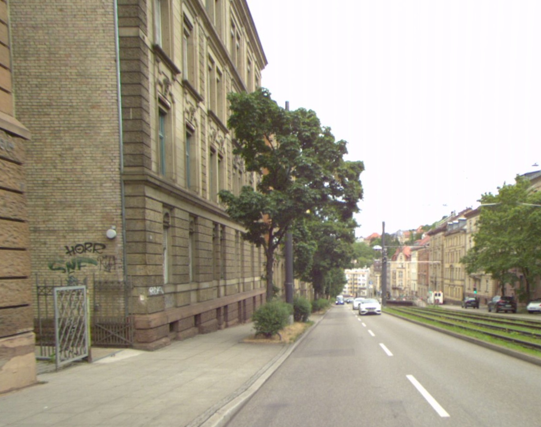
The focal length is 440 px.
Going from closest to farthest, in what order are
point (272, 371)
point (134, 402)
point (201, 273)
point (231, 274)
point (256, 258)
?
point (134, 402) → point (272, 371) → point (201, 273) → point (231, 274) → point (256, 258)

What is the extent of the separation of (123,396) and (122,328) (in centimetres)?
509

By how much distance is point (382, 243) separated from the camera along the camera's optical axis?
172 ft

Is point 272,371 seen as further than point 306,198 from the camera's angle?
No

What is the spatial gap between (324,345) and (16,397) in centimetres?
954

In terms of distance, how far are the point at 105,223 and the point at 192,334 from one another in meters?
4.77

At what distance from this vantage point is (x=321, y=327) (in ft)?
77.9

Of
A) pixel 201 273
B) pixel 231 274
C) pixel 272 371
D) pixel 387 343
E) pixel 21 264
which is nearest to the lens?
pixel 21 264

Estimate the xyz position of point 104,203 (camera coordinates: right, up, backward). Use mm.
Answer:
(-4261, 145, -12802)

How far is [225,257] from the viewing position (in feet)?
67.7

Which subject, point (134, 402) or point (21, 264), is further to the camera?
point (21, 264)

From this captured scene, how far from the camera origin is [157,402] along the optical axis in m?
6.74

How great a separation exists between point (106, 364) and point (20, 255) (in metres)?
4.31

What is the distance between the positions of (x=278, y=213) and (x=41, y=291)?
253 inches

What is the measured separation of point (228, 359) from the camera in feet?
37.1

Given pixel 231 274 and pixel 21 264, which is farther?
pixel 231 274

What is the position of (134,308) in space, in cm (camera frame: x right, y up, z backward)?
(-359, -264, -1235)

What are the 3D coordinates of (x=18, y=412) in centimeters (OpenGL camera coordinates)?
(-348, -280, -634)

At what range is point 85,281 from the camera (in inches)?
500

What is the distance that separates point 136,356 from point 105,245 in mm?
3087

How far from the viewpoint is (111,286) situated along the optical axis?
40.9ft

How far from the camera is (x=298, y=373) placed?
948 centimetres

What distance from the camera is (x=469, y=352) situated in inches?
437
